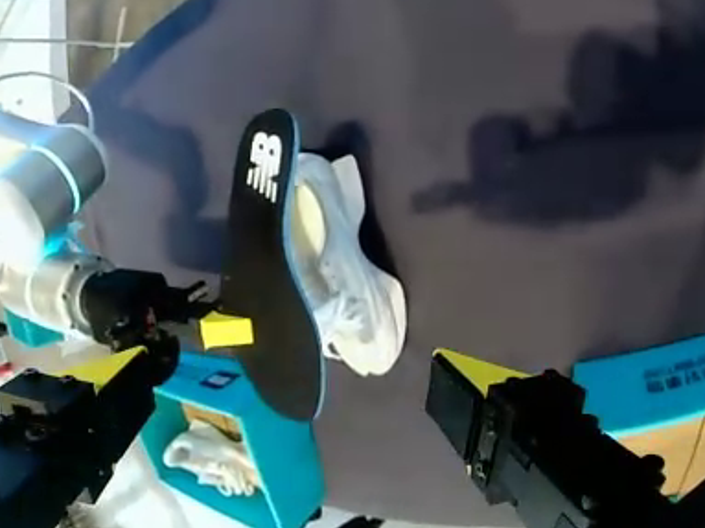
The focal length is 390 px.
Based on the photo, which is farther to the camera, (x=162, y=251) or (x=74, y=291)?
(x=162, y=251)

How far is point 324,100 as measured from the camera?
46.2cm

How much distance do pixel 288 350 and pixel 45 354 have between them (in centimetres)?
497.3

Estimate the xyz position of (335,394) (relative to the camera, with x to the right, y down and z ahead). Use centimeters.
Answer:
(-2.1, 20.4, 58.4)

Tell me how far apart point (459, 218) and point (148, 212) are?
0.577 metres

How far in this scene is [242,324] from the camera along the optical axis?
0.987ft

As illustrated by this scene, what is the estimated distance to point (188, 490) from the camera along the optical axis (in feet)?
2.212

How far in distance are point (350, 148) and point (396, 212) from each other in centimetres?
9.8

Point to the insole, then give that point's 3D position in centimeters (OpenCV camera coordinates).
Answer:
(267, 256), at (-6.3, -0.5, 28.5)

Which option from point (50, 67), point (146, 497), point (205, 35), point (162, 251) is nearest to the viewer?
point (205, 35)

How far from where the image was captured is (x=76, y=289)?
1.061 ft

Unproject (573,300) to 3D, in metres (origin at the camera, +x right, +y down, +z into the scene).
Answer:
(0.256, 0.050, 0.398)

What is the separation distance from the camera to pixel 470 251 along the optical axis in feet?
1.439

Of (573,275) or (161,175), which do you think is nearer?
(573,275)

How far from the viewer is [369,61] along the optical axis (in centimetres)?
42.2

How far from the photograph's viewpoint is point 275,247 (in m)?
0.281

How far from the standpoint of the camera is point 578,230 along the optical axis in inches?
14.82

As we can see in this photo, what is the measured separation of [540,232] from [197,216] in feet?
1.709
